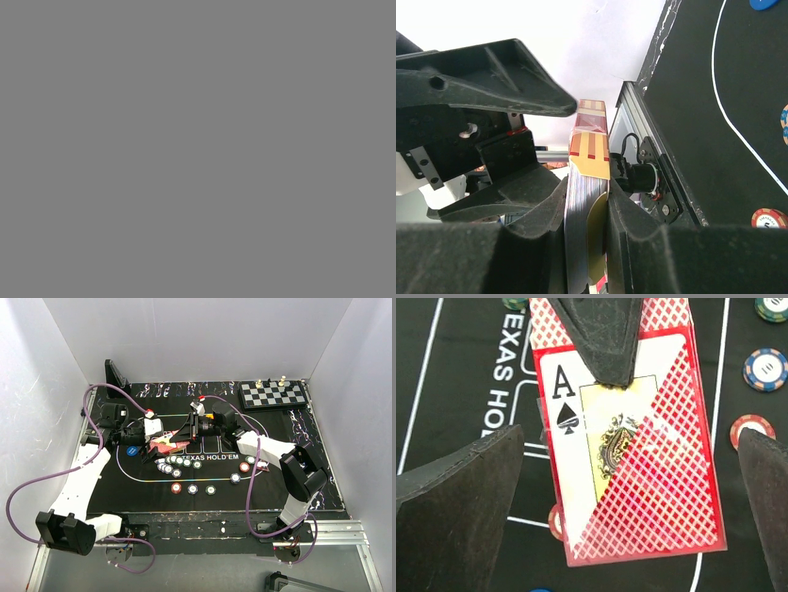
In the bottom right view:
1. Say how far the tool tip is from the red-patterned card box at (642, 473). I need it in m. Tell me briefly.
Measured at the fingertips, my distance to the red-patterned card box at (642, 473) is 0.016 meters.
